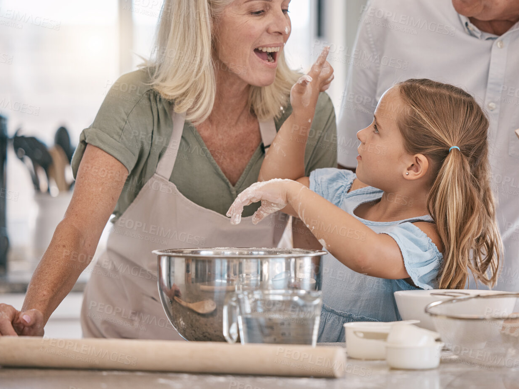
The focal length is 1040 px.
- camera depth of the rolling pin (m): 1.1
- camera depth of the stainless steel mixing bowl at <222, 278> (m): 1.2
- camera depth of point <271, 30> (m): 1.7
